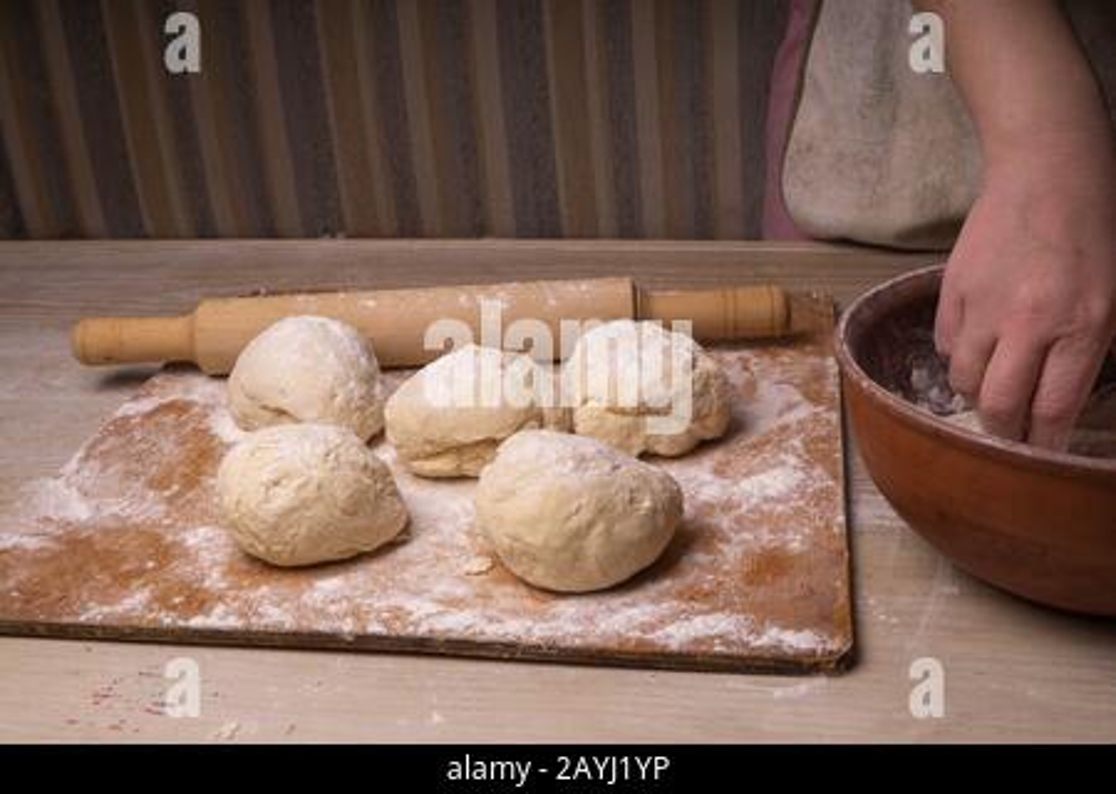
**Question:** Find the distance between the ball of dough at (574, 512) and the camera. In cm, please. Answer in a sentence.
**Answer:** Seen from the camera, the ball of dough at (574, 512) lies at a depth of 86.2 centimetres.

**Question:** Estimate the distance that separates the rolling pin at (420, 313) and the rolling pin handle at (722, 311). In cm, please. Answer in a sentence.
**Answer:** The actual distance between the rolling pin at (420, 313) and the rolling pin handle at (722, 311) is close to 17.9 centimetres.

**Question:** Estimate the camera's range to the rolling pin. In cm, please. Tell me briefly.
**Answer:** The depth of the rolling pin is 107.2 centimetres.

**Question:** What's the distance between the surface at (440, 507) and the ball of dough at (574, 512)? In cm, please. Answer in a sentence.
**Answer:** The distance from the surface at (440, 507) to the ball of dough at (574, 512) is 10.5 centimetres.

**Question:** I want to know how far the rolling pin handle at (722, 311) is from the camera. In cm, please. Answer in a sentence.
**Answer:** The camera is separated from the rolling pin handle at (722, 311) by 107.3 centimetres.

**Question:** Is the surface at (440, 507) nearer to the point the photo was taken from than the surface at (1027, 671)?
**Answer:** nope

**Question:** Next, the distance between the surface at (21, 579) and the surface at (794, 447). In cm, please. Answer in a sentence.
**Answer:** The distance separating the surface at (21, 579) and the surface at (794, 447) is roughly 40.3 centimetres.

